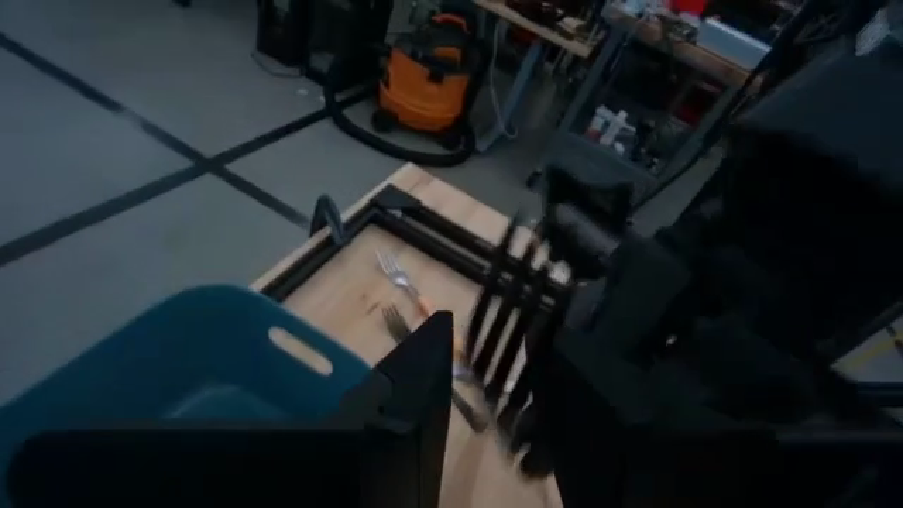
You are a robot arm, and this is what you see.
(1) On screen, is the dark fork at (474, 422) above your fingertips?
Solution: No.
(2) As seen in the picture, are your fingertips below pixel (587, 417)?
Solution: No.
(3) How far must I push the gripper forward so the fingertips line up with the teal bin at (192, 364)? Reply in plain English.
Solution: Along the gripper's pointing direction, the teal bin at (192, 364) lies ahead of the fingertips by 22.7 cm.
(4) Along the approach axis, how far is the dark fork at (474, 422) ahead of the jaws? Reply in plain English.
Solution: Along the tool axis, the dark fork at (474, 422) sits beyond the tool tip by 29.6 cm.
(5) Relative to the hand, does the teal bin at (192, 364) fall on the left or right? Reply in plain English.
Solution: To bring the tool in line with the teal bin at (192, 364), nudge it left.
